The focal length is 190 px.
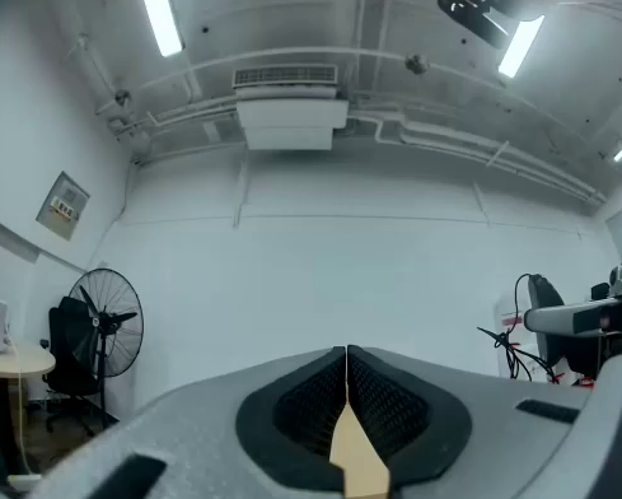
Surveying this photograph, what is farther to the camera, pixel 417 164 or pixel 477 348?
pixel 417 164

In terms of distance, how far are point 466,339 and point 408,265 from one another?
79.3cm

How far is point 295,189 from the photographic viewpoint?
1843mm

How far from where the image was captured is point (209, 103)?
5.131 feet

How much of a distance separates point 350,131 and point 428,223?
1151 mm

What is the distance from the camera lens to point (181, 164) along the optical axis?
2124mm

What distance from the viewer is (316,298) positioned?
140.5 cm

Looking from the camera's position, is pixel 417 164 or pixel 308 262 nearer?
pixel 308 262

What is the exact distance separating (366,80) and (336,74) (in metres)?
0.55

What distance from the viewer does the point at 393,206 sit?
170.0 cm

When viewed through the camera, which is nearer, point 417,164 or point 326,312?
point 326,312

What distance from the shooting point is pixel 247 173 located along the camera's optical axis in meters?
1.92

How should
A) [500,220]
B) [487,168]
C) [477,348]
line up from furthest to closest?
[487,168]
[500,220]
[477,348]

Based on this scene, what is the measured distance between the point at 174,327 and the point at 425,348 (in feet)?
6.48

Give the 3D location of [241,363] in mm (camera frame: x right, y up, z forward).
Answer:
(-518, -810, 1245)

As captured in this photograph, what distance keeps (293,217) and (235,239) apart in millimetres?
538

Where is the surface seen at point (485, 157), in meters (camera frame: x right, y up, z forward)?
(1.828, 1.014, 1.447)

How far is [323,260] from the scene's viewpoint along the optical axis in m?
1.52

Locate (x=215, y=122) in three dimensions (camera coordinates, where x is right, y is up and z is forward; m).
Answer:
(-1.099, 1.403, 1.858)

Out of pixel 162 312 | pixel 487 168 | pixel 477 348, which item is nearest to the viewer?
pixel 477 348

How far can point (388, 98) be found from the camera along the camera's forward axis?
151.6cm

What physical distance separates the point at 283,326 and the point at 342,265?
64.8cm

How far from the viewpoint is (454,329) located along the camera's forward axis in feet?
3.98
